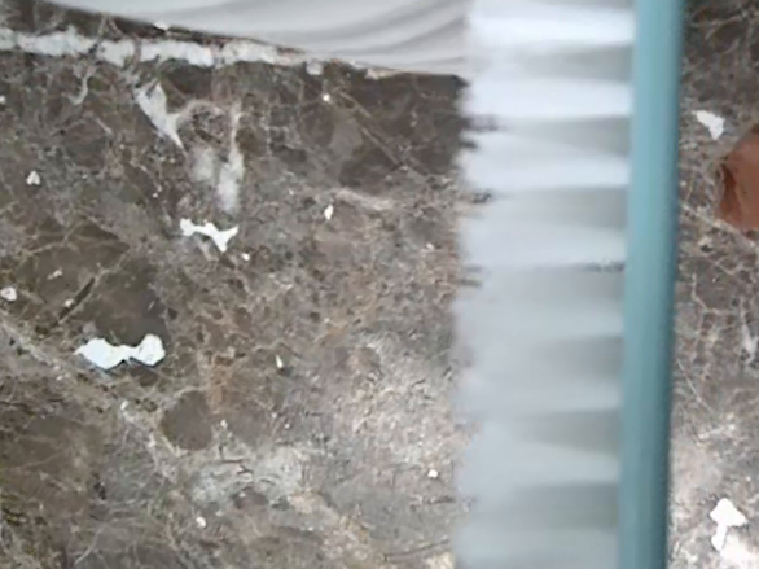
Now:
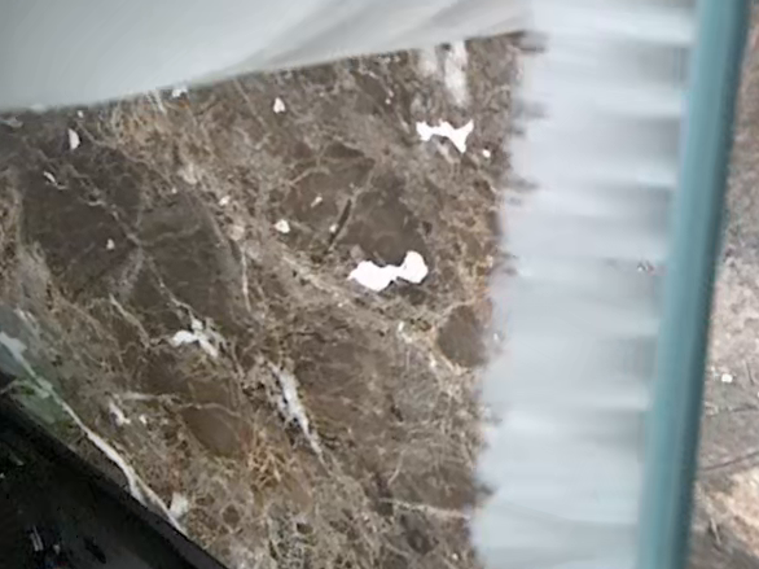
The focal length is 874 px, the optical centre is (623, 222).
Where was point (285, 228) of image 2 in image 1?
[12, 296]
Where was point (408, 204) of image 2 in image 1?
[157, 290]
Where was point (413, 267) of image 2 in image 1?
[150, 350]
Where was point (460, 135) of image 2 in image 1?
[223, 236]
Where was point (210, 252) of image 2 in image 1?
out of view
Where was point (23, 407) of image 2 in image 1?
out of view
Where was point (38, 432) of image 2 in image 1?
out of view
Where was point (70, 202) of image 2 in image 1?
out of view
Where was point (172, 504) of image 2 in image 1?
out of view
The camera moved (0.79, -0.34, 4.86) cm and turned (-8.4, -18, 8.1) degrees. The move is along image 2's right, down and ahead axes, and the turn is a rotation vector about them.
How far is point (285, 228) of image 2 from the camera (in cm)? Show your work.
Match in image 1: (12, 296)
Lens distortion: small
With the camera's turn undone = (12, 296) rotated by (8.4, 18, -8.1) degrees = (364, 221)
Disparity in x = 364 - 285 = 79 px
Pixels from centre = 364 - 623 = -259 px
Depth = (focal length × move right - pixels from centre × move ahead) / disparity = (874 × 0.79 - (-259) × 4.86) / 79 = (690.46 - (-1258.74)) / 79 = 1949.2 / 79 = 24.7 cm
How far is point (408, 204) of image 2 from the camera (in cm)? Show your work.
Match in image 1: (157, 290)
Lens distortion: small
With the camera's turn undone = (157, 290) rotated by (8.4, 18, -8.1) degrees = (472, 201)
Disparity in x = 472 - 408 = 64 px
Pixels from centre = 472 - 623 = -151 px
Depth = (focal length × move right - pixels from centre × move ahead) / disparity = (874 × 0.79 - (-151) × 4.86) / 64 = (690.46 - (-733.86)) / 64 = 1424.32 / 64 = 22.3 cm
